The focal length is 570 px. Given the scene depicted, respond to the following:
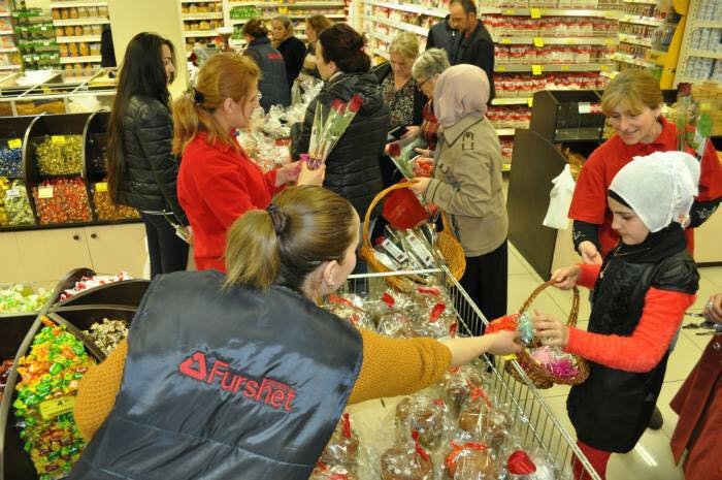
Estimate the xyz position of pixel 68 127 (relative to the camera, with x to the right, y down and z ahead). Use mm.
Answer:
(-2207, -848, 4301)

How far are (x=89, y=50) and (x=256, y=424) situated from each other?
11549mm

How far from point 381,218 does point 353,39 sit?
1.58 m

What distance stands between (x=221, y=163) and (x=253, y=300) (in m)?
1.26

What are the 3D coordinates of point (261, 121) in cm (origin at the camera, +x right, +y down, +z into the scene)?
(-83, -99, 475)

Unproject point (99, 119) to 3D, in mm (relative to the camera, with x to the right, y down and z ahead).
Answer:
(-1945, -898, 4238)

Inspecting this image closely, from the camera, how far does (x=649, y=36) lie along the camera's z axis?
26.0ft

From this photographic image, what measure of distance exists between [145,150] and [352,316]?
165 centimetres

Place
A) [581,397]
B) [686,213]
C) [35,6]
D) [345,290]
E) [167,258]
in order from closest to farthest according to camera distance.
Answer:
[686,213] → [581,397] → [345,290] → [167,258] → [35,6]

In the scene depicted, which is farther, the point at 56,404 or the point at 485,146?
the point at 485,146

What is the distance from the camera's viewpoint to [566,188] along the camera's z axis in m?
3.92

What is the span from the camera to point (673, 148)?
8.46 feet

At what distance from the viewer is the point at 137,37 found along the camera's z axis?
2975 mm

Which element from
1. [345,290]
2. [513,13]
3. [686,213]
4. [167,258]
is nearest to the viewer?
[686,213]

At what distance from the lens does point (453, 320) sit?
83.9 inches

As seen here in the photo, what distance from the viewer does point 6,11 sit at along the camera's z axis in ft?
33.8

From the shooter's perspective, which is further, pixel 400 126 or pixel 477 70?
pixel 400 126

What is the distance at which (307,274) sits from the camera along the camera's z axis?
138 centimetres

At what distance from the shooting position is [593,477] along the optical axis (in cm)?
135

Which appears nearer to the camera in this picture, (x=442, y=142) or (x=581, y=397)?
(x=581, y=397)

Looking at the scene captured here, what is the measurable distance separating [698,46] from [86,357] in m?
6.03

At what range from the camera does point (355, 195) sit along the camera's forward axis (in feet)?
10.6

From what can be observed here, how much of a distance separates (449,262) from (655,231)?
2.89 feet
